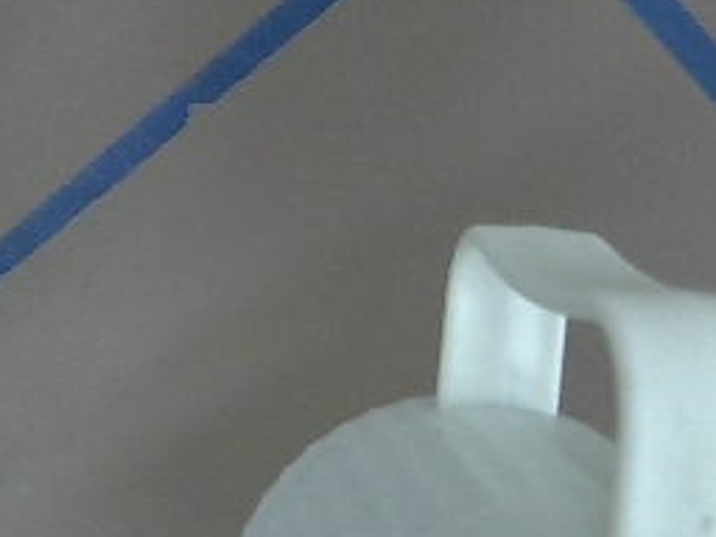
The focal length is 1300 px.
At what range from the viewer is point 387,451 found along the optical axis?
0.165 m

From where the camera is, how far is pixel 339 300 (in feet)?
1.231

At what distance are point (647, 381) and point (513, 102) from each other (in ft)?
0.714

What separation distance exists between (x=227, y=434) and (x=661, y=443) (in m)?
0.279

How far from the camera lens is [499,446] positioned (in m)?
0.159

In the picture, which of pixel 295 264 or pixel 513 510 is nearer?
pixel 513 510

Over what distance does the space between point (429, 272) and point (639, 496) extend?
0.242 metres

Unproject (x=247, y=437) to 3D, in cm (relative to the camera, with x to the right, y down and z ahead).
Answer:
(-3.4, 5.2, 40.2)

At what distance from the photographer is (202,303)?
37.2 cm

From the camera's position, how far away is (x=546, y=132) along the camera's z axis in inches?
13.78

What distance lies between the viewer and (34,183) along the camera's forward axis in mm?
345

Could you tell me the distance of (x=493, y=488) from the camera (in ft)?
0.487

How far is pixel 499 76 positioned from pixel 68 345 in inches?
5.71

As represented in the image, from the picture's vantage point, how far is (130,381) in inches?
15.21

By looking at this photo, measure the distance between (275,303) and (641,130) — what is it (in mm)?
110

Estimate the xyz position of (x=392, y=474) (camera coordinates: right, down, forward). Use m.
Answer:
(0.004, 0.024, 0.159)

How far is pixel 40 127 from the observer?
33.5 centimetres

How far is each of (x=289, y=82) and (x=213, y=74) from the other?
2.0 cm

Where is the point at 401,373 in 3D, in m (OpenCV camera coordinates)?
(0.012, 0.031, 0.393)
